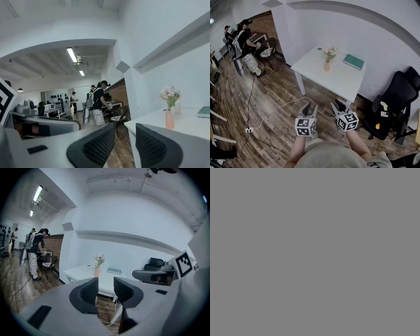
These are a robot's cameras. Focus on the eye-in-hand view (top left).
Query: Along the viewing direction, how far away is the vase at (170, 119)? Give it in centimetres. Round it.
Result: 37
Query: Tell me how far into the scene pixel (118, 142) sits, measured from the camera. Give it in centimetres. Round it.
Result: 141
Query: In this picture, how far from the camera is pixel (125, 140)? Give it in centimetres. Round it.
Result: 144
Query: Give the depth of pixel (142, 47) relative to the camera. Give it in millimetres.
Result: 950
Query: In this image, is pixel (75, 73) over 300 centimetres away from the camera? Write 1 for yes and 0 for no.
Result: 1
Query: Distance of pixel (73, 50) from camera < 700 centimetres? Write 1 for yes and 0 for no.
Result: 1
